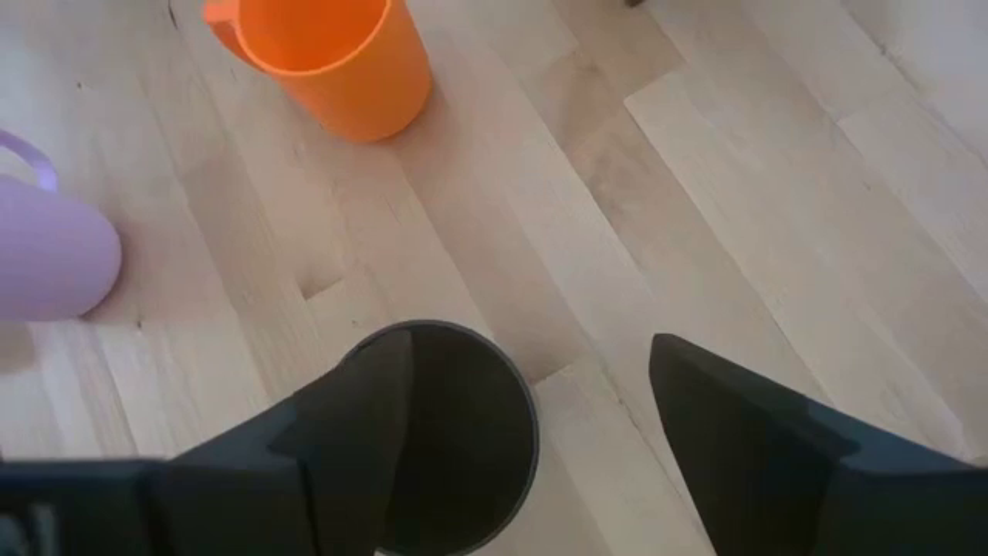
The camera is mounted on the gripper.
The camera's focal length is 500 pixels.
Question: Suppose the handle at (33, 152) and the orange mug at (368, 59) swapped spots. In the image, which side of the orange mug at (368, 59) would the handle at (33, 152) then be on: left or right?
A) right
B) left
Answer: A

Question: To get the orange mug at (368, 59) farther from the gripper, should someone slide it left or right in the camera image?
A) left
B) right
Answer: A

